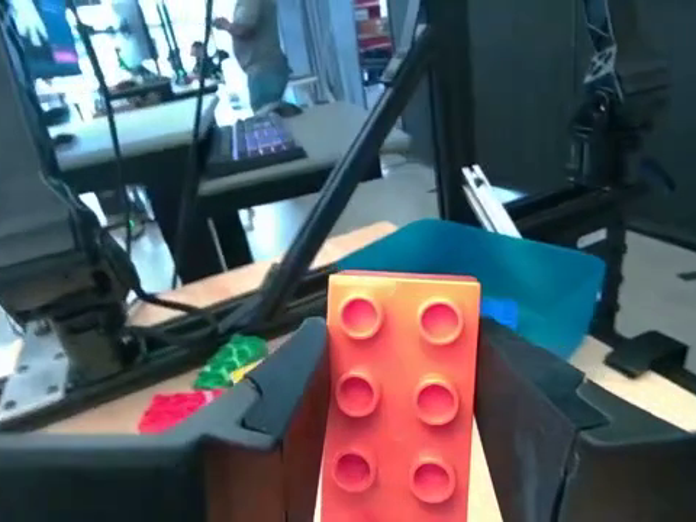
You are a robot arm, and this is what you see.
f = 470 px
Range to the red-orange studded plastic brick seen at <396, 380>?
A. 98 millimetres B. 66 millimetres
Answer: A.
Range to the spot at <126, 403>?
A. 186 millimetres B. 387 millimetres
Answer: B.
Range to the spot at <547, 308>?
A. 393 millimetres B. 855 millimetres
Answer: A.
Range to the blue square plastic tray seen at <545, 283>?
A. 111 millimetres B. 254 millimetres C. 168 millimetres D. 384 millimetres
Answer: D.
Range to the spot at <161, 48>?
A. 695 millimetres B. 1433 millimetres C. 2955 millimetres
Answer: C.
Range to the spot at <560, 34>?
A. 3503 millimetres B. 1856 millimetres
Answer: B.
